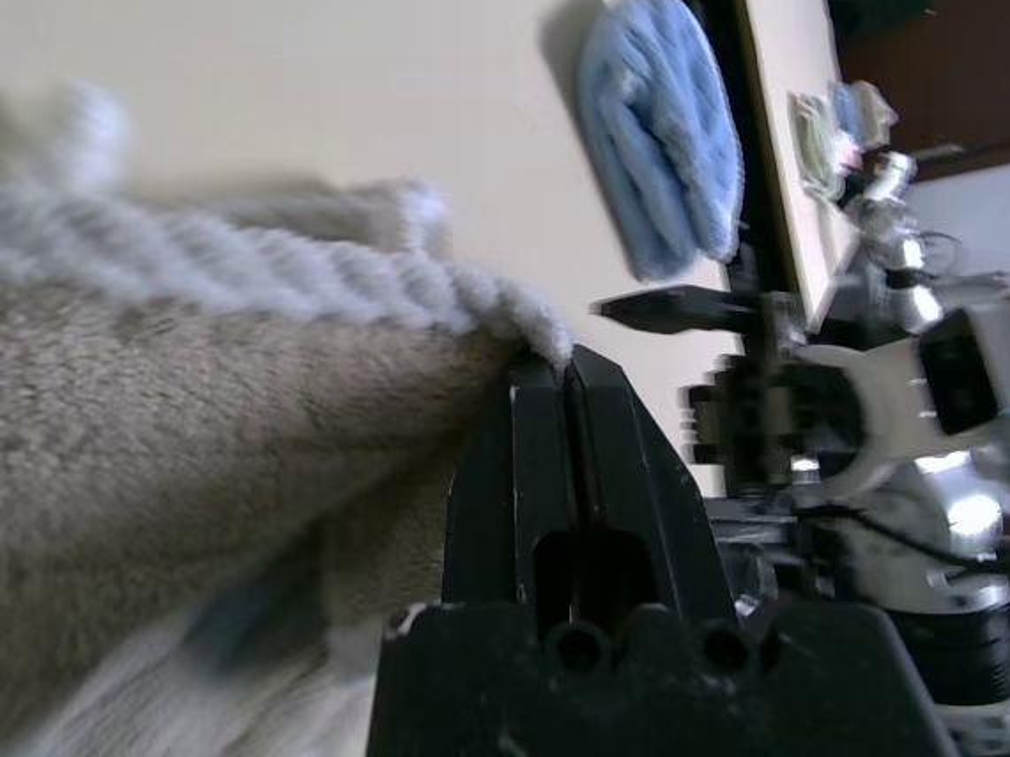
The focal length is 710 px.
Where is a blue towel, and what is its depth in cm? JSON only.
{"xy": [664, 147], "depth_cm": 40.0}
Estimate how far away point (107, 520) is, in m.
0.12
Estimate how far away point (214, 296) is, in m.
0.12
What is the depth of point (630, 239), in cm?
41.7
